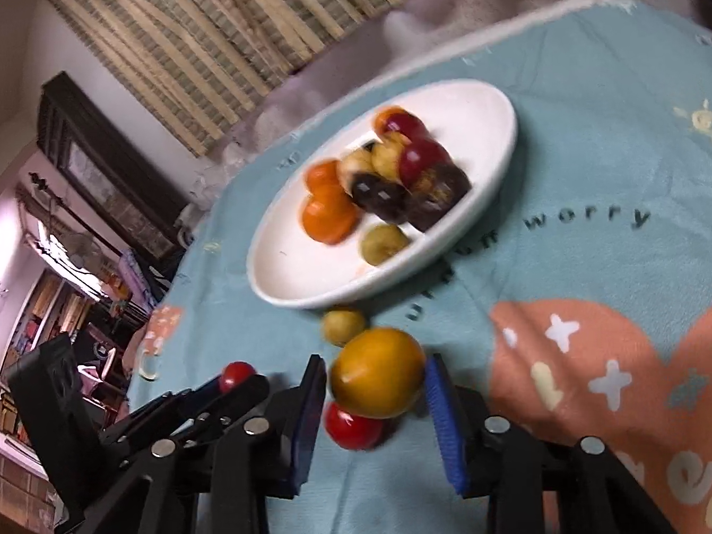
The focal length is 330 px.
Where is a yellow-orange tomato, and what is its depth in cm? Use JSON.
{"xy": [330, 213], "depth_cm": 24.2}
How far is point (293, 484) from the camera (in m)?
0.061
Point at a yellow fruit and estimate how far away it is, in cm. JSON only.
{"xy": [378, 374], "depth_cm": 11.1}
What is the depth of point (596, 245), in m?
0.133
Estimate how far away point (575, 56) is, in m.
0.213
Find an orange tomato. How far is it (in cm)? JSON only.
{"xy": [319, 175], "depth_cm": 29.6}
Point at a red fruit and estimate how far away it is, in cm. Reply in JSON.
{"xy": [422, 154], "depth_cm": 20.3}
